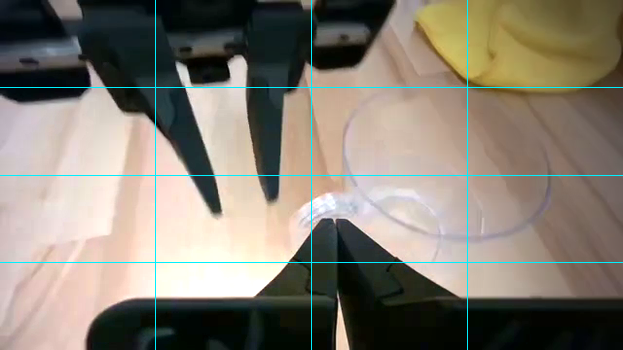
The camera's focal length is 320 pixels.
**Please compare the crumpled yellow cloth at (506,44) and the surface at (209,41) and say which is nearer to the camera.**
the surface at (209,41)

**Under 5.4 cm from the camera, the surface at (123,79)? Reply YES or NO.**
NO

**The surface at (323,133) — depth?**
Estimated at 23.0 cm.

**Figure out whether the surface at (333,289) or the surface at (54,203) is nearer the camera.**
The surface at (333,289) is closest.

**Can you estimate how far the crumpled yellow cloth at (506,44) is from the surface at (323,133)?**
roughly 18.1 cm

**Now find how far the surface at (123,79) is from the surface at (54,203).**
It's about 12.6 cm.

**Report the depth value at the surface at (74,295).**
Its depth is about 16.9 cm.

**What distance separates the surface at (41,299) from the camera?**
Depth: 16.8 cm.

